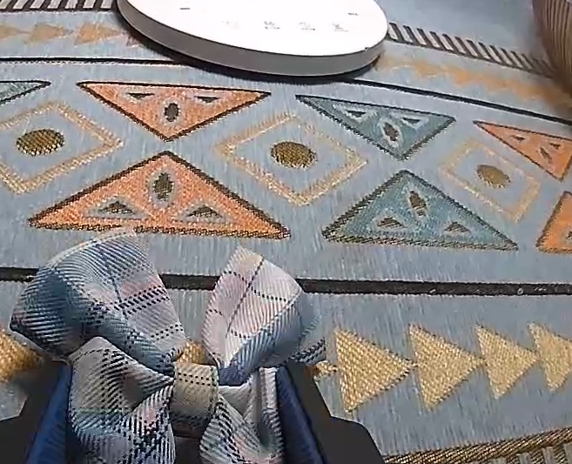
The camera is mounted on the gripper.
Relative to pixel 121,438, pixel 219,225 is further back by 0.08 meters.
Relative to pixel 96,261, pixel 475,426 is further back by 0.03 meters.
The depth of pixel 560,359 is 0.17 meters.
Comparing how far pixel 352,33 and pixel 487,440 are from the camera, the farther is pixel 352,33.
